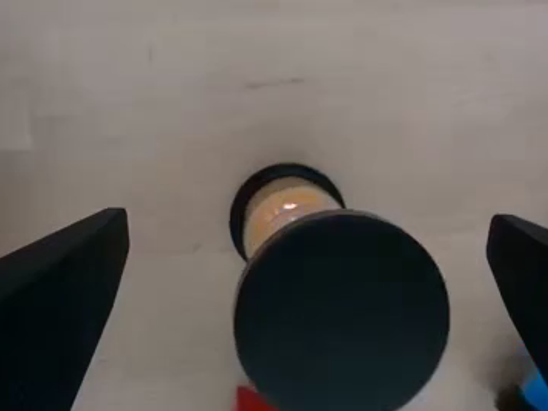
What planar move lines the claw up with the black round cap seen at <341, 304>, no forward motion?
You'd go 0.8 centimetres right and 1.3 centimetres down.
